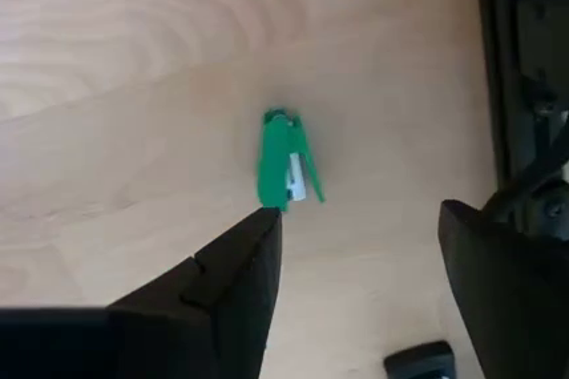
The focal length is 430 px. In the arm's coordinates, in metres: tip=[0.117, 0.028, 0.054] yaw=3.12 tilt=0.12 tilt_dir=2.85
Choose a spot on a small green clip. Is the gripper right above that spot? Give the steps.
Small green clip: at (287, 158)
Spot straight below the gripper: (327, 131)
Offset right in the picture ≈ -0.015 m
Offset up in the picture ≈ -0.007 m
Picture right, in the arm's axes = (cos(yaw), sin(yaw)) = (cos(3.12), sin(3.12)) = (-1.000, 0.022)
Picture up, in the arm's axes = (-sin(yaw), cos(yaw)) = (-0.022, -1.000)
Move = offset right × picture right + offset up × picture up = -0.015 × (-1.000, 0.022) + (-0.007) × (-0.022, -1.000) = (0.015, 0.007) m
New position = tip + move = (0.117, 0.028) + (0.015, 0.007) = (0.132, 0.035) m
Distance to move = √(0.015² + 0.007²) = 0.017 m
Lined up (within 0.02 m)? 0.017 < 0.02, so yes
